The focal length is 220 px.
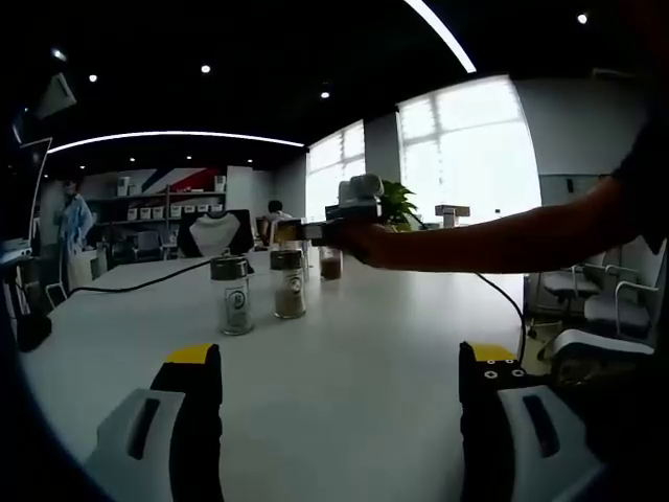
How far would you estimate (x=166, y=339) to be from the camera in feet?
0.576

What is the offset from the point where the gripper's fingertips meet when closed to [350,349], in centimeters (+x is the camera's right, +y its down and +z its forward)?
(1.1, 4.5, 7.3)

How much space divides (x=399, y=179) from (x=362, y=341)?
2752mm

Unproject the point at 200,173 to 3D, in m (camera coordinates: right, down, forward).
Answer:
(-3.298, -1.804, 4.104)

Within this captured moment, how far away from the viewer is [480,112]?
1763mm

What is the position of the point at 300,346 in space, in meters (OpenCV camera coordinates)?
(-0.042, 0.096, 0.203)

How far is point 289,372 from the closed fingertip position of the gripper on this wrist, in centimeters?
7.2

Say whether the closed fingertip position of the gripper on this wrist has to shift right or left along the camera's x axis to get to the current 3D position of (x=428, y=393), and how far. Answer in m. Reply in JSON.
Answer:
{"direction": "right", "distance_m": 0.064}

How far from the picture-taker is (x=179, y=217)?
3653 millimetres

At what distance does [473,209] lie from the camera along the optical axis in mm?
2059

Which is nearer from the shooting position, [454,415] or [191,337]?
[454,415]

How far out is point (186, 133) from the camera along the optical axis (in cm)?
254.9

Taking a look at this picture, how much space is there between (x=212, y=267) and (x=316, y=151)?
4404 millimetres

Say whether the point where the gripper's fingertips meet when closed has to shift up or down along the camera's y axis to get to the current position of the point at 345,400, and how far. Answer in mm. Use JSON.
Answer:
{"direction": "down", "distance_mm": 52}

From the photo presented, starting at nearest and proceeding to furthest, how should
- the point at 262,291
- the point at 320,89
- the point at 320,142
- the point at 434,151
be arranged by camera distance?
the point at 262,291 < the point at 434,151 < the point at 320,89 < the point at 320,142

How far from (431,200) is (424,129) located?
951 millimetres

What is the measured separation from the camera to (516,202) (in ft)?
5.438

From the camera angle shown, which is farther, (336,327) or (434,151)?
(434,151)

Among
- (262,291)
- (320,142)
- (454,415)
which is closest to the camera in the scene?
(454,415)

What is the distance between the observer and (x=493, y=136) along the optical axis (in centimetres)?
172.2

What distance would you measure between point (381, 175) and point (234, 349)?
301.1 cm

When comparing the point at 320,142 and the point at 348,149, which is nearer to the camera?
the point at 348,149

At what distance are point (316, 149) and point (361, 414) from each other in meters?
4.567

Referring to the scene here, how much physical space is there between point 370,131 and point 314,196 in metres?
1.739

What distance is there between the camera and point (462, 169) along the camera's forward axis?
2.090 meters

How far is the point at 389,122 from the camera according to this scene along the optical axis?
267.8 cm

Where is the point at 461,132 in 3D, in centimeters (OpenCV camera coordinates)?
(138.1, -137.2, 200.7)
